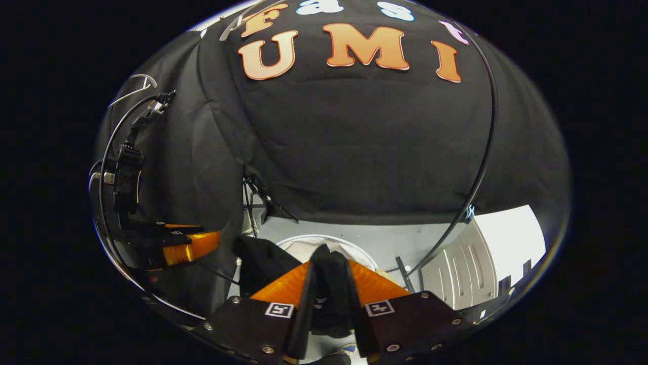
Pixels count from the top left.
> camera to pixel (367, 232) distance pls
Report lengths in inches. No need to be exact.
The camera is 45 inches from pixel (367, 232).
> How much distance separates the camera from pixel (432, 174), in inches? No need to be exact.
I'd estimate 32 inches.
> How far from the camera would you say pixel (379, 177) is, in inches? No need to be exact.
About 35 inches from the camera.
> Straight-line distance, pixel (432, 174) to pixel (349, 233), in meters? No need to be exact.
That's roughly 0.74 meters.
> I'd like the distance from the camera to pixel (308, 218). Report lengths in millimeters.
About 1189 millimeters.
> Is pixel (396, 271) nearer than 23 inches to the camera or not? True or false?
false
